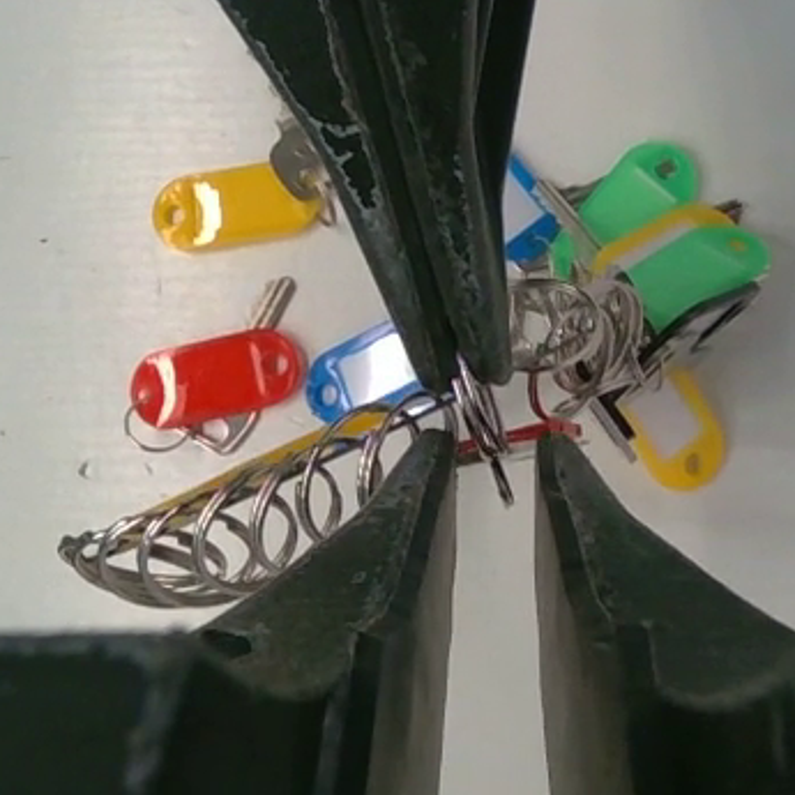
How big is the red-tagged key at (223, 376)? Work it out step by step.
Actual span: about 5.0 cm
Edges: (132, 398), (303, 358)
Span in the image = sqrt((303 - 132)^2 + (398 - 358)^2) = 176 px
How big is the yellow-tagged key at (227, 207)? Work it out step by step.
Actual span: about 4.2 cm
Edges: (156, 220), (294, 196)
Span in the image = sqrt((294 - 156)^2 + (220 - 196)^2) = 140 px
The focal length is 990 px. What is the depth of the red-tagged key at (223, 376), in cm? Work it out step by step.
Distance from the camera = focal length * actual span / span in the image = 990 * 5.0 / 176 = 28.1 cm
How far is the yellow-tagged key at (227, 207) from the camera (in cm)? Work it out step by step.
Distance from the camera = focal length * actual span / span in the image = 990 * 4.2 / 140 = 29.7 cm
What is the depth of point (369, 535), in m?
0.103
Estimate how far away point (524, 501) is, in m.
0.271
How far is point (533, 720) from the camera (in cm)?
26.7
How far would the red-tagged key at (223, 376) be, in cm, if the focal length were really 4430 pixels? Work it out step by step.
Distance from the camera = focal length * actual span / span in the image = 4430 * 5.0 / 176 = 125.9 cm
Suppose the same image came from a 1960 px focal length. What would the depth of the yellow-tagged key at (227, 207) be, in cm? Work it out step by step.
Distance from the camera = focal length * actual span / span in the image = 1960 * 4.2 / 140 = 58.8 cm
